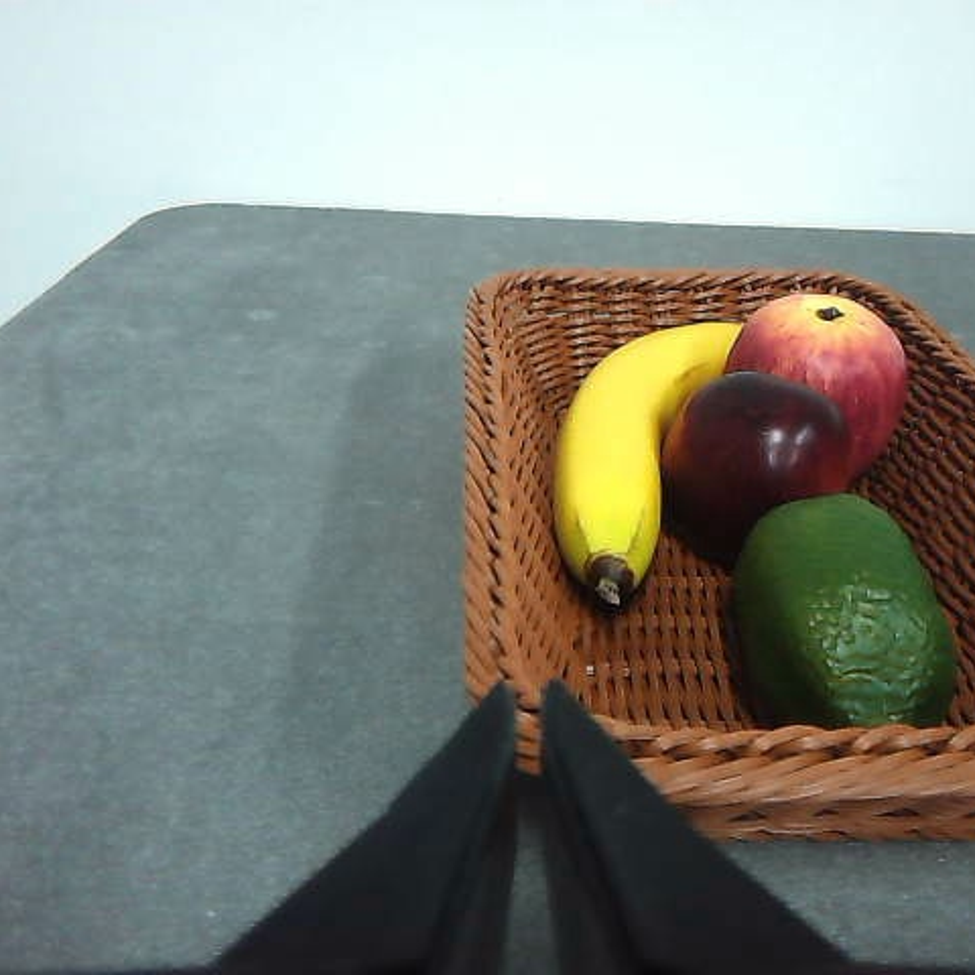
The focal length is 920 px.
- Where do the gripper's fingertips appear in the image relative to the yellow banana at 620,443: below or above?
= below
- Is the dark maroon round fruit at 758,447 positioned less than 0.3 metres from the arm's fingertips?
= yes
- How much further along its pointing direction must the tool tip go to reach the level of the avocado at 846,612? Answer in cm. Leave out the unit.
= 10.4
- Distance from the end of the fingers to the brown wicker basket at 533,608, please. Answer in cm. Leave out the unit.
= 12.2
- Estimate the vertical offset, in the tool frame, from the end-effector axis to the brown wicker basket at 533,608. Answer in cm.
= 4.5 down
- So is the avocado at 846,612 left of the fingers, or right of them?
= right
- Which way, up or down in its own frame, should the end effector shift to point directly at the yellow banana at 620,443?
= down
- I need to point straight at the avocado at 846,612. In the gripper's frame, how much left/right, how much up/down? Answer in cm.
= 7.9 right; 4.1 down
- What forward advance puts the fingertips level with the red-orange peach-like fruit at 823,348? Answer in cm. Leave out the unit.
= 22.8
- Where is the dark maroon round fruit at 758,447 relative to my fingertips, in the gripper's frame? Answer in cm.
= 7.3 right; 2.1 down; 17.8 forward
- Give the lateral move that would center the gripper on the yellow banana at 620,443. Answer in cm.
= 3.1 right
